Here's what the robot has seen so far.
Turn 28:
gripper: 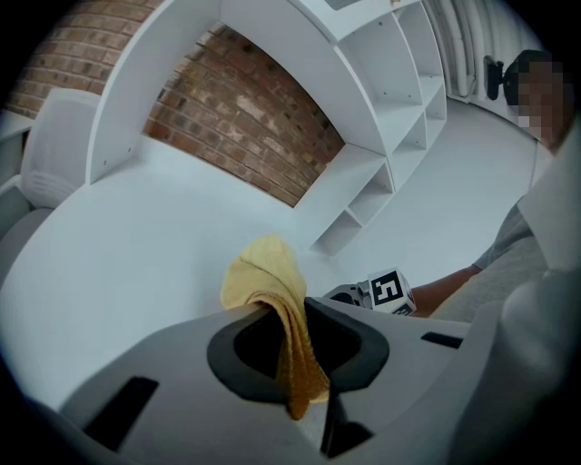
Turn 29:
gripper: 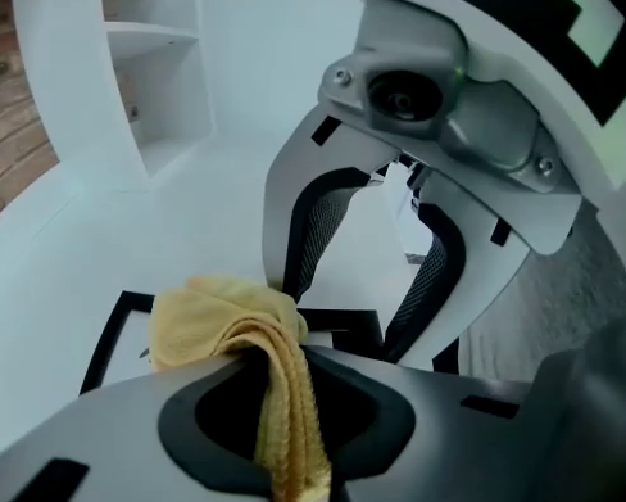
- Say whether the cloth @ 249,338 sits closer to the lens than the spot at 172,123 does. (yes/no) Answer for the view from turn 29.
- Yes
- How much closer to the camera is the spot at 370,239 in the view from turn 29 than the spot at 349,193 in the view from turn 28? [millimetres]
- 292mm
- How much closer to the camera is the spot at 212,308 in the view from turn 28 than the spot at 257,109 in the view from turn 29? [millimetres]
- 208mm
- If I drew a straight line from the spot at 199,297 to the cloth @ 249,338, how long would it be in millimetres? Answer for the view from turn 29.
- 43mm
